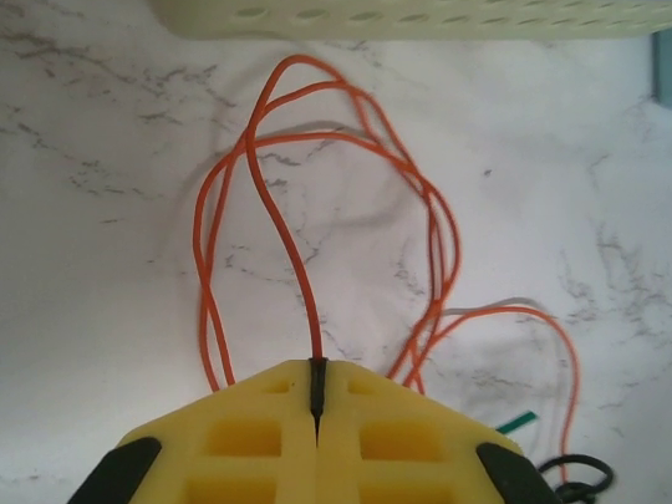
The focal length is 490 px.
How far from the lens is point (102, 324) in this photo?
4.43 inches

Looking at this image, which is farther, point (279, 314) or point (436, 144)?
point (436, 144)

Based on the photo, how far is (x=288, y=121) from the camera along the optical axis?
133mm

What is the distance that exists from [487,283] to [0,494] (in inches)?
5.92

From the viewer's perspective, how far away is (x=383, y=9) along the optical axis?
10.9 centimetres

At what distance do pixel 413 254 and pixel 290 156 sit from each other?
51 mm

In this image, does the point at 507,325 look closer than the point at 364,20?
No

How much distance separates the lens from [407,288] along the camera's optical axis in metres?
0.156

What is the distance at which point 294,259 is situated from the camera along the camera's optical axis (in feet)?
0.434

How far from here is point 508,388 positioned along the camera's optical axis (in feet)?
0.592

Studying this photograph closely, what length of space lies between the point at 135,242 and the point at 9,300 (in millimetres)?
29

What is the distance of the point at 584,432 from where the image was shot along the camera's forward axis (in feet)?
0.667

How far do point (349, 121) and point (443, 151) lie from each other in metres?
0.037

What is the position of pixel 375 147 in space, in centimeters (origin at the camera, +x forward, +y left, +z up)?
(14.6, -1.2, 3.2)

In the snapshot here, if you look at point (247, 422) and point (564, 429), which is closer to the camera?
point (247, 422)

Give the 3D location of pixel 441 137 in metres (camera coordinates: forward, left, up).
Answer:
(0.159, -0.034, 0.038)

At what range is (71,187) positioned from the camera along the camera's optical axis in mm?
108

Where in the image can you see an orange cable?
(274, 209)
